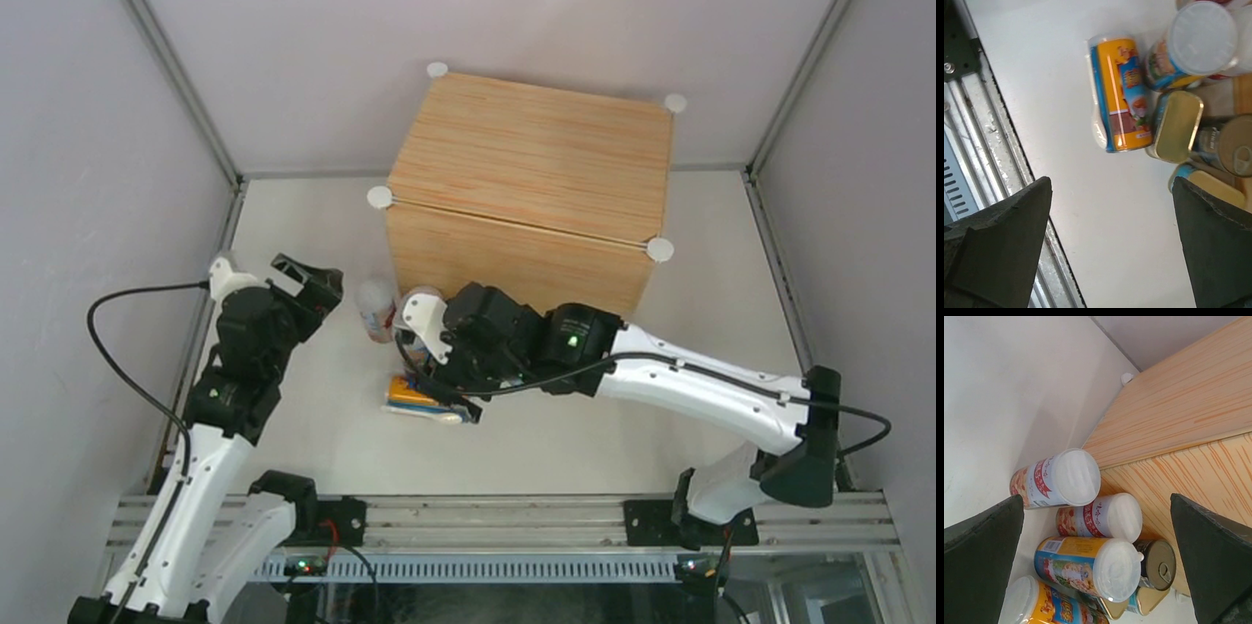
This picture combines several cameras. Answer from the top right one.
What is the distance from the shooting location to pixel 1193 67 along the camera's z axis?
0.227 metres

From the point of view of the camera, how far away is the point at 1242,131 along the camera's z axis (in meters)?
0.273

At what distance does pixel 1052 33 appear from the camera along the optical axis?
353 millimetres

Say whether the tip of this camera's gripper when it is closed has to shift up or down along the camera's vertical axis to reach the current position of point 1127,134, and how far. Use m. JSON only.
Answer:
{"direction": "up", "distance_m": 0.041}

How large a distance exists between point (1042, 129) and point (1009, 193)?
106mm

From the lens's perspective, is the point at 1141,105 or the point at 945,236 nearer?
the point at 945,236

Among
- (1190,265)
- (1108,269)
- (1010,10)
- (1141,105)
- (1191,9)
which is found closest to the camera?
(1190,265)

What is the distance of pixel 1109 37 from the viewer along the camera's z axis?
0.298 metres

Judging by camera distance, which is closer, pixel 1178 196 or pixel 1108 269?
pixel 1178 196

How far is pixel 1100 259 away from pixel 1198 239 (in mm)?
321

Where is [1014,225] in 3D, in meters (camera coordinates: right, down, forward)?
(-0.031, 0.027, 0.095)

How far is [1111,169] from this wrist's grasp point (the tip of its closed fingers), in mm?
229

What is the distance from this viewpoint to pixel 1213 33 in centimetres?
22.4

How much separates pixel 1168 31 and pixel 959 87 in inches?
11.31

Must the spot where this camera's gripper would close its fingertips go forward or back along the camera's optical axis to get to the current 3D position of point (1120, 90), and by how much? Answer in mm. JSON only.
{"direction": "forward", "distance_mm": 152}

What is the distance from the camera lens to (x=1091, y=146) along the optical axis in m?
0.373

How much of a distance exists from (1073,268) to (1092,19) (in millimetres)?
371

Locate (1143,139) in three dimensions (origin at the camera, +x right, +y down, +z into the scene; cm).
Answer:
(5.7, -1.8, 31.3)

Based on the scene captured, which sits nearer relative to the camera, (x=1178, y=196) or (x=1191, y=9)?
(x=1178, y=196)

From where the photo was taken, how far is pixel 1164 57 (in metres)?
0.249

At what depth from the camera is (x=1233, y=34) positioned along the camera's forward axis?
22.4cm

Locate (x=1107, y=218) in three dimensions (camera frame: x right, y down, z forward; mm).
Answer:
(15, 99, 387)

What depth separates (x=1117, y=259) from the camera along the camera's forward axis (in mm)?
395

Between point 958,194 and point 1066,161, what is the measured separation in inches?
6.31

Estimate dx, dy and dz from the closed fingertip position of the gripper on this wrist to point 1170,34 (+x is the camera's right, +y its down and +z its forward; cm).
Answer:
(5.9, -12.7, 7.7)

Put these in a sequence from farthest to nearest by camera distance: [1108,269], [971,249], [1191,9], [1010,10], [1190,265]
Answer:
[1108,269]
[1010,10]
[1191,9]
[1190,265]
[971,249]

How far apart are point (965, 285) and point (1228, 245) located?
7.6cm
